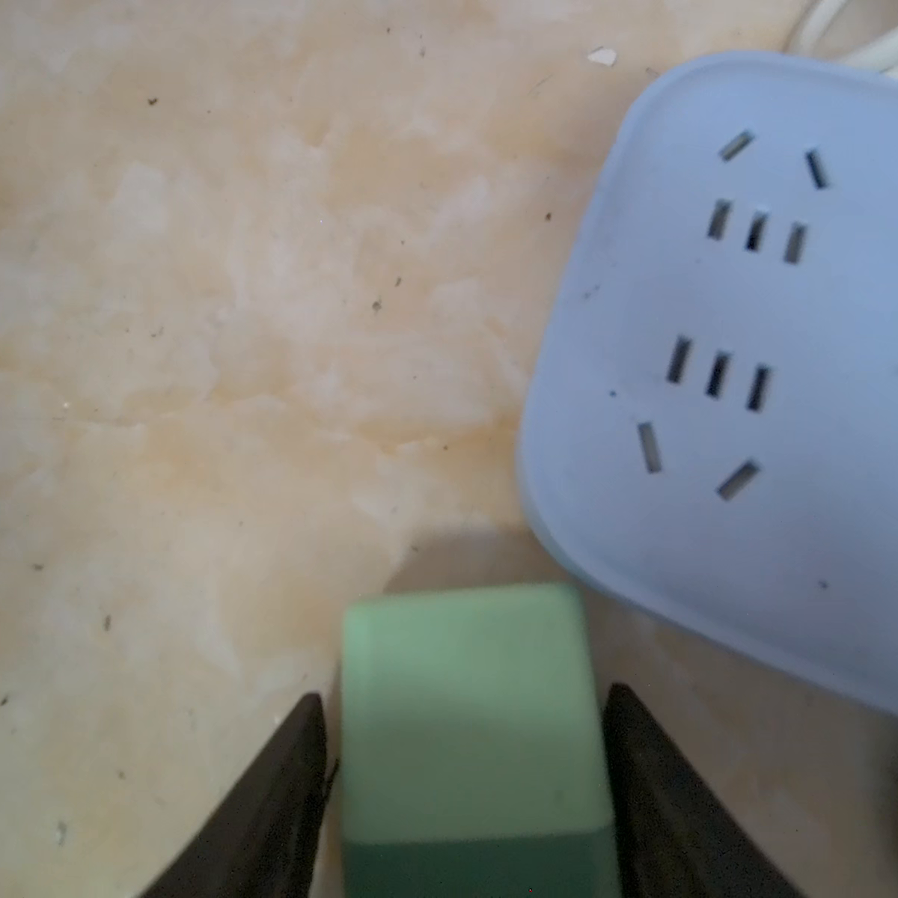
Left or right of the gripper: the blue socket block seen at 857,390?
right
What distance is the green plug seen at 473,747 from the robot's fingertips?
about 0.8 inches
From the fingertips, how far forward (along the gripper axis) is the blue socket block seen at 857,390?
about 0.4 inches
